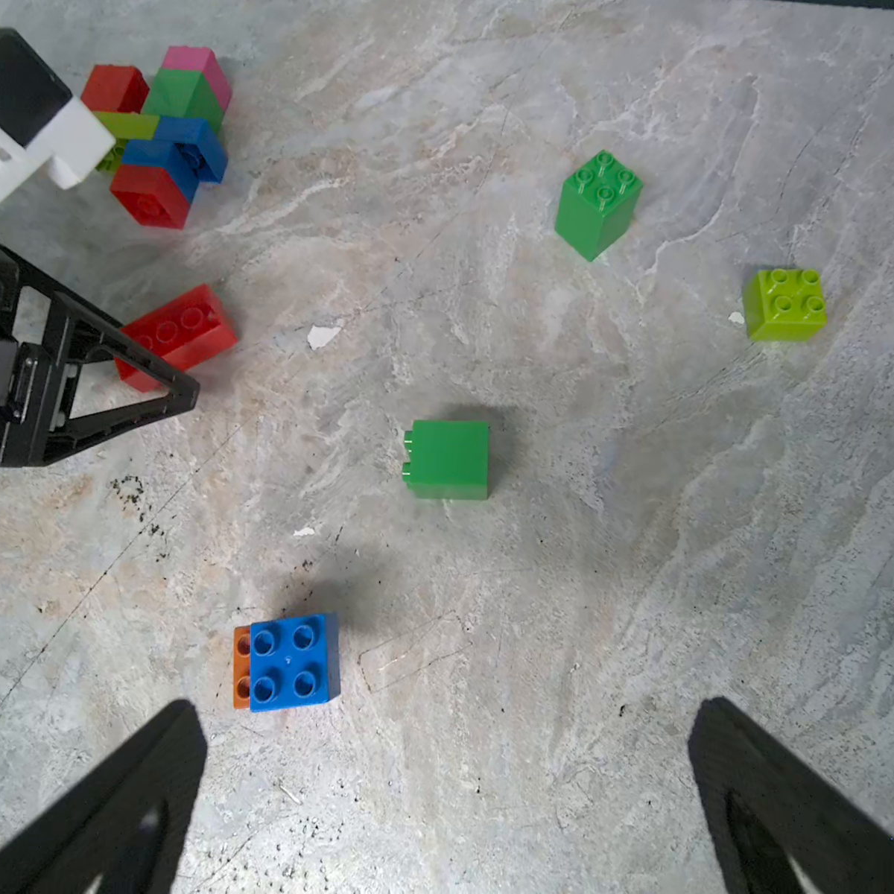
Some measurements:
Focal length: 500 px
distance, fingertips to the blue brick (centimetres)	12.8
